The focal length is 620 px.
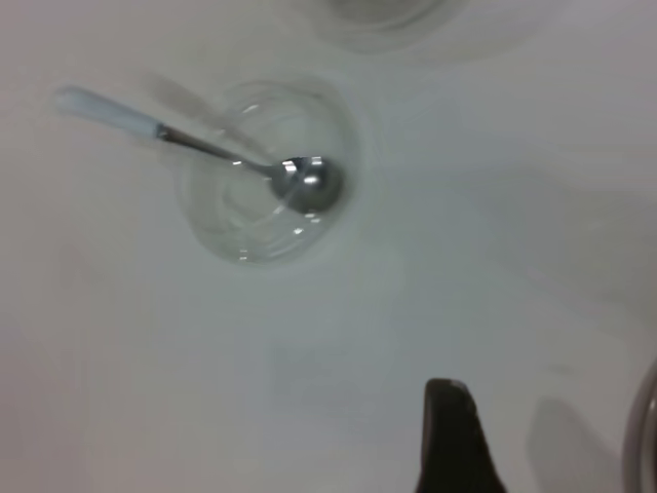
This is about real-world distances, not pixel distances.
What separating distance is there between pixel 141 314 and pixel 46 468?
0.291 ft

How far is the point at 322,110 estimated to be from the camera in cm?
28.5

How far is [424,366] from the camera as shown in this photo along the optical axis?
0.229 metres

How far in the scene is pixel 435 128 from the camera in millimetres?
254

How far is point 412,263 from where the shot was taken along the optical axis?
243 millimetres

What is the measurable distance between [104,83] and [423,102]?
0.679 ft

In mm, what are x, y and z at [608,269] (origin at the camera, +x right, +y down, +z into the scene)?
(94, 6, 207)

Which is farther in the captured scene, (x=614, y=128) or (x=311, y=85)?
(x=311, y=85)

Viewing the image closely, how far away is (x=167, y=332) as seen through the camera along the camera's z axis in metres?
0.295

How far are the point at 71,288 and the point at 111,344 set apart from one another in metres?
0.048

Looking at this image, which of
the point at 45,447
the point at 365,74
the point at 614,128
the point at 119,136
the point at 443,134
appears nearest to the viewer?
the point at 614,128

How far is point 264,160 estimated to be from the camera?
294mm

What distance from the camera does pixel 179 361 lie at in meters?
0.287

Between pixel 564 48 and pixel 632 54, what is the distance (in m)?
0.024

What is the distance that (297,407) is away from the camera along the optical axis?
25.0 centimetres

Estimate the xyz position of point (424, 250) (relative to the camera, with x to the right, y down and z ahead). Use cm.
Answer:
(3.9, -0.1, 24.1)

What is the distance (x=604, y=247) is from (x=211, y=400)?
168 millimetres

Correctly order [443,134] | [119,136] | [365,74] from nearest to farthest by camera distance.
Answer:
[443,134] → [365,74] → [119,136]

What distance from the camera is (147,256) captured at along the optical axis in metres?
0.316

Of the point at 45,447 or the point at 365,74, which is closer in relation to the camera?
the point at 365,74

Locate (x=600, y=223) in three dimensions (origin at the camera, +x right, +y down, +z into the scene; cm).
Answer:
(9.3, -1.0, 21.2)

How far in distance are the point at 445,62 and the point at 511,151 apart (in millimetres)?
52
